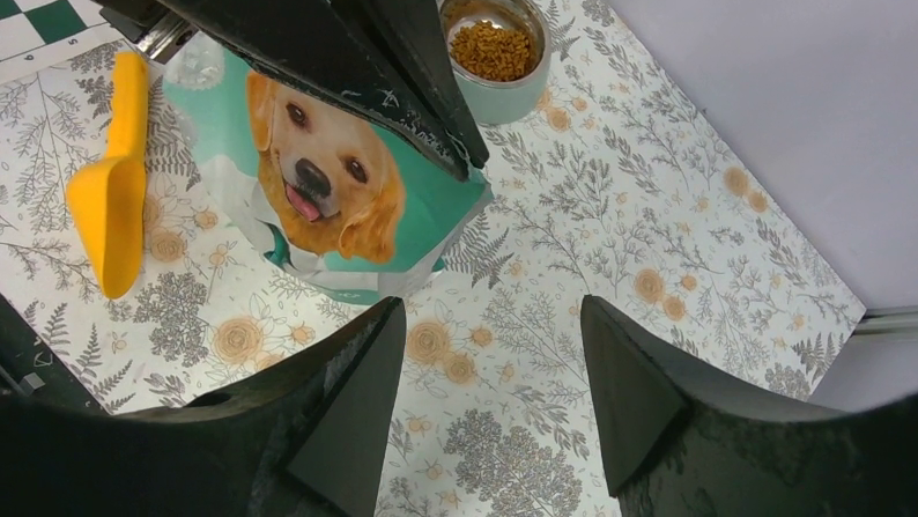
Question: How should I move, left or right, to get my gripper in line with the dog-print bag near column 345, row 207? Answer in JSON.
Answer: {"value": "left"}

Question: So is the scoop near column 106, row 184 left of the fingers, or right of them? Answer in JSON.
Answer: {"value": "left"}

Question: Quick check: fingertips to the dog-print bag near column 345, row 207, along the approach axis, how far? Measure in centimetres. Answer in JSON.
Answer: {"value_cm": 9.5}

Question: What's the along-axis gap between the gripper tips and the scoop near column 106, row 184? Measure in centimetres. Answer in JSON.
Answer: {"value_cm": 20.7}

